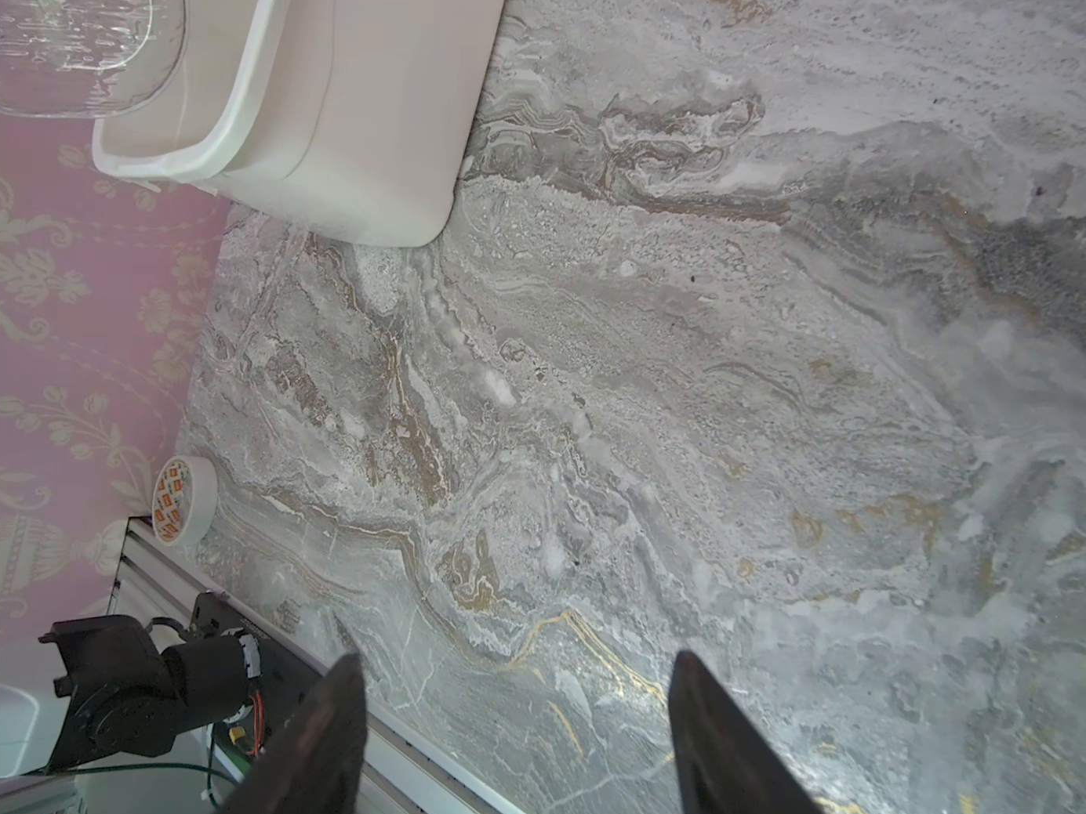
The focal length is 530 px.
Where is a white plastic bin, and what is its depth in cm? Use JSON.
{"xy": [313, 107], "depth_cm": 30.7}
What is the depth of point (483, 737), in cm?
33.5
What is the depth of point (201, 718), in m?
0.421
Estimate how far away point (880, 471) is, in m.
0.241
